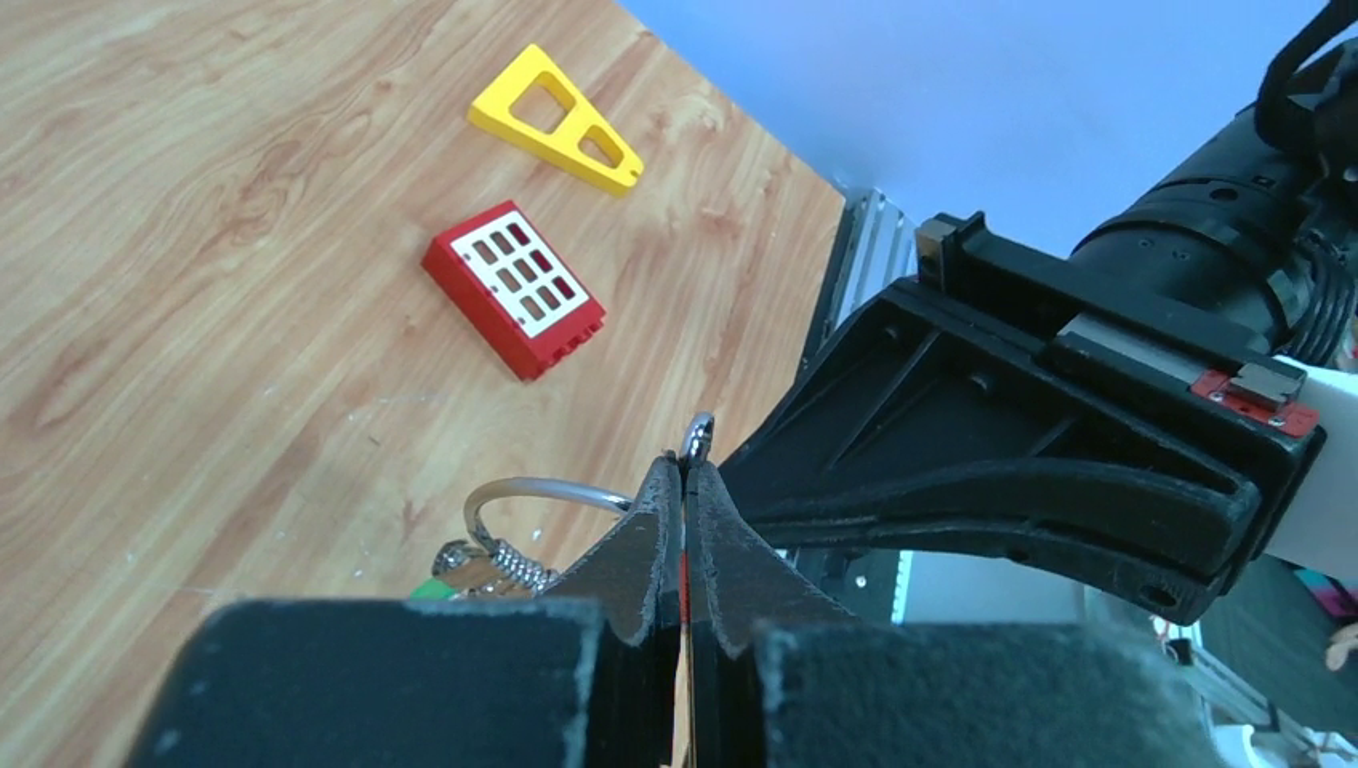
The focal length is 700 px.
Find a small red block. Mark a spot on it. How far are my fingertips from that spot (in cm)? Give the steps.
Where the fingertips would meet: at (685, 471), depth ~ 14.9 cm
Small red block: at (492, 264), depth ~ 41.6 cm
Ahead = object depth - fingertip depth = 41.6 - 14.9 = 26.7 cm
Right of the fingertips ~ -11.8 cm
Down from the fingertips ~ -9.3 cm
Total distance = sqrt(ahead**2 + right**2 + down**2) = sqrt(26.7**2 + (-11.8)**2 + (-9.3)**2) = 30.6 cm
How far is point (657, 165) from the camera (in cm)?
58.3
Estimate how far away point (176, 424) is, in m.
0.324
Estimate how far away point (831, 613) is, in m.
0.076
